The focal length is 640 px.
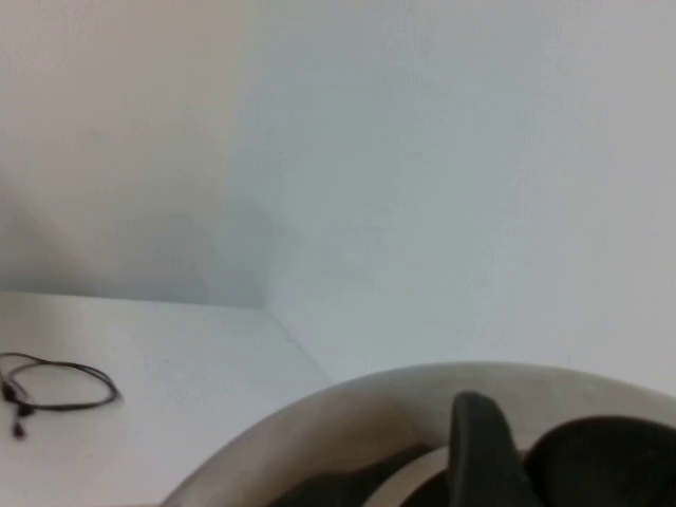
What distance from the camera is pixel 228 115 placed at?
1075 mm

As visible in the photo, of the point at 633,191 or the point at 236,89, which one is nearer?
the point at 633,191

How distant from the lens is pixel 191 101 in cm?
103.8

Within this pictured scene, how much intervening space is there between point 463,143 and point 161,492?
45.9cm

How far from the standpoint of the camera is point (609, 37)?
1.705 ft

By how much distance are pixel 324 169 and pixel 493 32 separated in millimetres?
317

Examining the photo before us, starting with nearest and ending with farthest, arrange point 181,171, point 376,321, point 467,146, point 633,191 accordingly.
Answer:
1. point 633,191
2. point 467,146
3. point 376,321
4. point 181,171

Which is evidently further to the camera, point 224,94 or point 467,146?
point 224,94

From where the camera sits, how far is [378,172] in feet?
2.573

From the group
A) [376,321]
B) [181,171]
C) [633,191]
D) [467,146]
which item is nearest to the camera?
[633,191]

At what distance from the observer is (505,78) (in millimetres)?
614

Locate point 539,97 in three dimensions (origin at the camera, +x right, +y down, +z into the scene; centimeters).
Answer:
(18.3, -15.3, 58.1)

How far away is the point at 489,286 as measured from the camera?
645 millimetres

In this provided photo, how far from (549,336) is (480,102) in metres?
0.240

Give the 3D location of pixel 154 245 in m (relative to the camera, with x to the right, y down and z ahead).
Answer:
(-0.304, -0.037, 1.077)

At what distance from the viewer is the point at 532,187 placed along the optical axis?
591 millimetres

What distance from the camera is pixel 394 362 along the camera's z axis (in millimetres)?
785

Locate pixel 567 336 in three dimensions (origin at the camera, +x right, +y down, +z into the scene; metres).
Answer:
(0.202, 0.060, 0.562)

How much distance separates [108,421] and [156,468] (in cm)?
9.7

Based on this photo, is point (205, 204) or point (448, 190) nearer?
point (448, 190)

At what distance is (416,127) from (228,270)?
0.511m

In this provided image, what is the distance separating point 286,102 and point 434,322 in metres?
0.420

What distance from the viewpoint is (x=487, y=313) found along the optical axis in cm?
64.9
